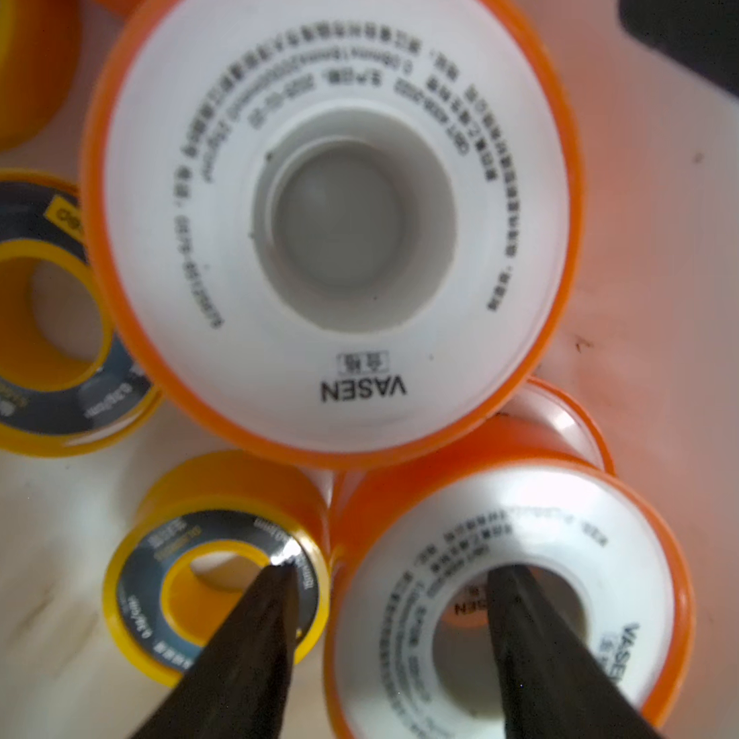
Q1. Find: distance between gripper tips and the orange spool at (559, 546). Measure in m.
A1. 0.034 m

